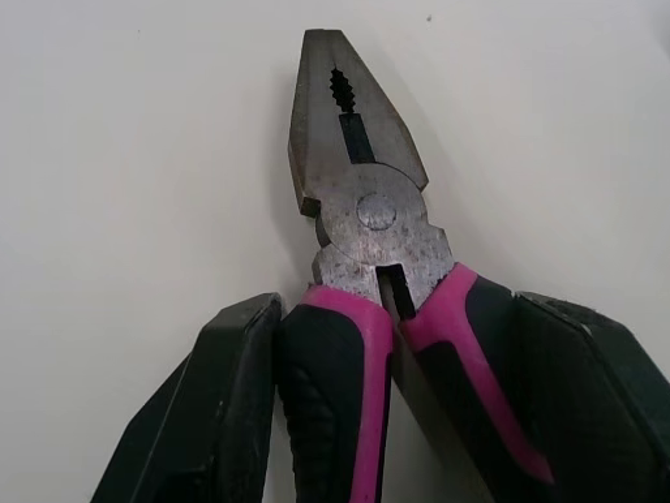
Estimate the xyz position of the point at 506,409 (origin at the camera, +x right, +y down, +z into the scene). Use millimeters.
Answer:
(27, 25, 78)

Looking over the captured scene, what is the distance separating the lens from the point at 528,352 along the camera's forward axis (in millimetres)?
80

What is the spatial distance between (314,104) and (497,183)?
0.05 metres

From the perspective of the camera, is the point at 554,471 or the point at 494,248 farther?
the point at 494,248

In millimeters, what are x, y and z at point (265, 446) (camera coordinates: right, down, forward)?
(-11, 31, 81)

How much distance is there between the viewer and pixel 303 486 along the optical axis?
7.5cm

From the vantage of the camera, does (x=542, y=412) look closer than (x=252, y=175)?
Yes

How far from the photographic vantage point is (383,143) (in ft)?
0.32

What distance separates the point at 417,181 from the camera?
9.5cm

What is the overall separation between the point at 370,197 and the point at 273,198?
0.03 m

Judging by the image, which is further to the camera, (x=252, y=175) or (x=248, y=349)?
(x=252, y=175)

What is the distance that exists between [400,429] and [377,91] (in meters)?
0.07

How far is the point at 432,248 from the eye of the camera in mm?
91

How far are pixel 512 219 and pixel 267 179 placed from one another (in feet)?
0.18

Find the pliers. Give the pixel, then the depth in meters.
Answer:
[360, 196], 0.093 meters

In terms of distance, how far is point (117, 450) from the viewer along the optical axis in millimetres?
61

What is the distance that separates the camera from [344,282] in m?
0.09

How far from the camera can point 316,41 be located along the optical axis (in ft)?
0.34
